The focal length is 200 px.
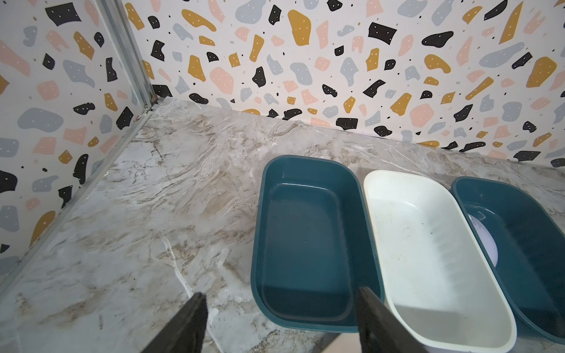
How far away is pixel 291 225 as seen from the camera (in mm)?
347

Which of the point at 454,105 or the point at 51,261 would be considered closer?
the point at 51,261

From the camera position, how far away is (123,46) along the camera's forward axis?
1.400 feet

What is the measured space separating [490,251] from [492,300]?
10.3cm

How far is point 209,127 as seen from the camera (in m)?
0.47

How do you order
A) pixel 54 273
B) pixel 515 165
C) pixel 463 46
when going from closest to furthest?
pixel 54 273, pixel 463 46, pixel 515 165

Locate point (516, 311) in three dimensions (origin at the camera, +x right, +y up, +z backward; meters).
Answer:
(0.288, -0.156, -0.251)

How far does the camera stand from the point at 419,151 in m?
0.52

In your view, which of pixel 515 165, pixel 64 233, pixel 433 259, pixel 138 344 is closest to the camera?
pixel 138 344

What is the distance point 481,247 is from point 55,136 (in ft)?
2.27

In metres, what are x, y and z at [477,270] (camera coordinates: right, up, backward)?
(0.271, -0.122, -0.285)

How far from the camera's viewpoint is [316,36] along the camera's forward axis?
41.7 cm

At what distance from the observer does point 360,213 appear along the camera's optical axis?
31.3 centimetres

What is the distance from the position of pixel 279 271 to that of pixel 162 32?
49.9cm

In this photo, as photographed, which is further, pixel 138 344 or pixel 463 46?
pixel 463 46

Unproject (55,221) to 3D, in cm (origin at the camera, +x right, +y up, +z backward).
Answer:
(-40.0, -7.4, -34.4)

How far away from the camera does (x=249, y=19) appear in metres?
0.41

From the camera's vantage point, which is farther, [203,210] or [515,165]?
[515,165]

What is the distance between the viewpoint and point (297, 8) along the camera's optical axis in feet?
1.27

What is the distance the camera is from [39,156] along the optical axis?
31.9 centimetres

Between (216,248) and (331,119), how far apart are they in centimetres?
40.6

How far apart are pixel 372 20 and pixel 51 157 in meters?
0.61

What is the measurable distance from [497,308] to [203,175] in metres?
0.47
